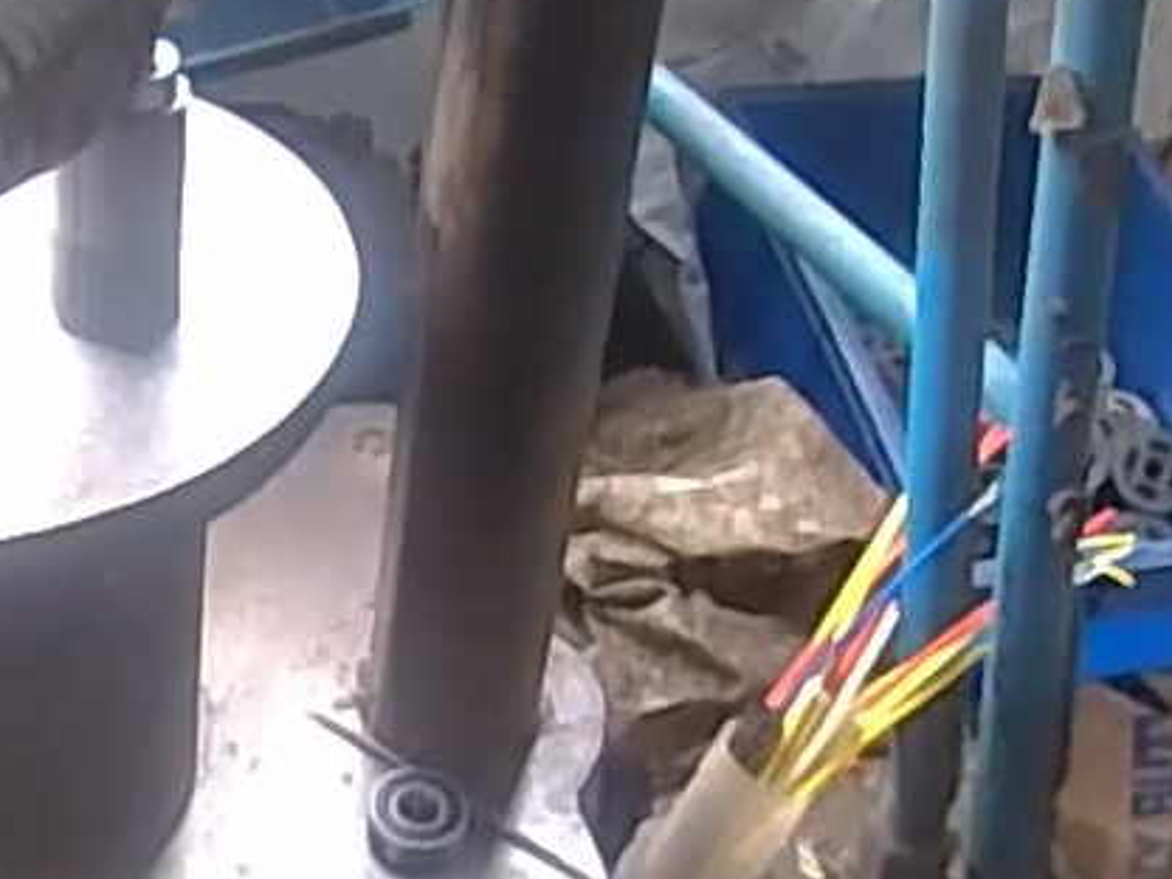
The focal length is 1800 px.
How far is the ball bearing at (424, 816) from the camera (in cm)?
61.8
